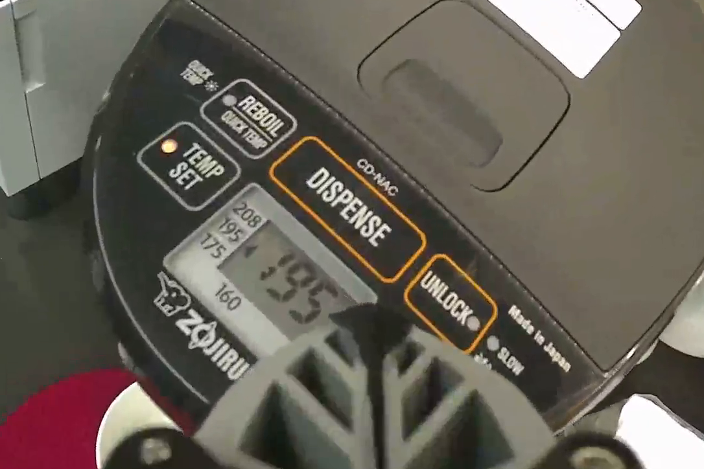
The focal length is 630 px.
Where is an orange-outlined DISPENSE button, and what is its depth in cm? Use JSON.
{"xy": [365, 223], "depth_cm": 16.4}
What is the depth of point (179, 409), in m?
0.14
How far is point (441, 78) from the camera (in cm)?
19.5
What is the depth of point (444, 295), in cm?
16.2
